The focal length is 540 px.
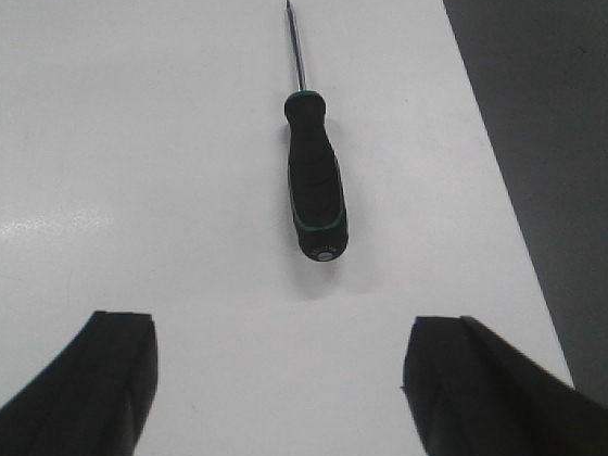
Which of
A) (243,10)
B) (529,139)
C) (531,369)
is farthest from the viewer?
(529,139)

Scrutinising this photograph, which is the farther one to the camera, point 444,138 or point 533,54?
point 533,54

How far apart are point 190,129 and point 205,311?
12.2 cm

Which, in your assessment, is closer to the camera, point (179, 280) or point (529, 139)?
point (179, 280)

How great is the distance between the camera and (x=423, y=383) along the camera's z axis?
0.337ft

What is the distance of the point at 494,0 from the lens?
158.7 cm

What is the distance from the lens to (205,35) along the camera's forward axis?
1.233ft

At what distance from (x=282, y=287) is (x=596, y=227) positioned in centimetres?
121.4

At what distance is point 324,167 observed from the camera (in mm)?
275

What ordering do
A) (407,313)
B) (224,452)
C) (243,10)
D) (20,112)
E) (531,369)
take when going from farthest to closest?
(243,10), (20,112), (407,313), (224,452), (531,369)

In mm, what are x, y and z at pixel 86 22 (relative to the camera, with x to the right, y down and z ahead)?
(-160, -151, 389)

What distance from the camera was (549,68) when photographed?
144.0 cm

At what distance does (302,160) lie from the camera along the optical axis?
27.9cm

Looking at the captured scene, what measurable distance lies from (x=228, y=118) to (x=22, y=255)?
5.72 inches

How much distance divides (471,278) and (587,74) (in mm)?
1356

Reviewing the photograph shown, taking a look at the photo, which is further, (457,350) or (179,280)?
(179,280)

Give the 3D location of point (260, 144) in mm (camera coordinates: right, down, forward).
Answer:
(-27, -51, 329)

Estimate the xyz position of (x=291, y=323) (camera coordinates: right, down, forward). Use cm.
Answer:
(-0.6, 4.8, 27.5)

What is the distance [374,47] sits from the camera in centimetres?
36.1

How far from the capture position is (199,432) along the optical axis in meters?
0.254

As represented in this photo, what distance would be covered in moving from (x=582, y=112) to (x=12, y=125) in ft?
4.541

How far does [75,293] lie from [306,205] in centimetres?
13.6

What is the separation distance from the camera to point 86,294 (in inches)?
11.39
